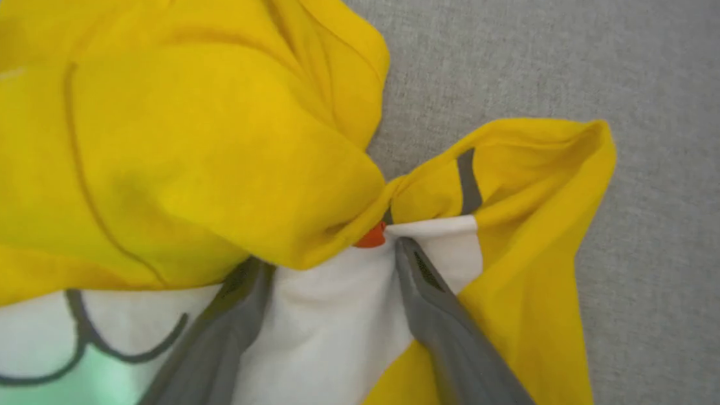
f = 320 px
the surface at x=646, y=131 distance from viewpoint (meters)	0.119
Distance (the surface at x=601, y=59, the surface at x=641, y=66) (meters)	0.018
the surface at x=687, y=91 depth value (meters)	0.125
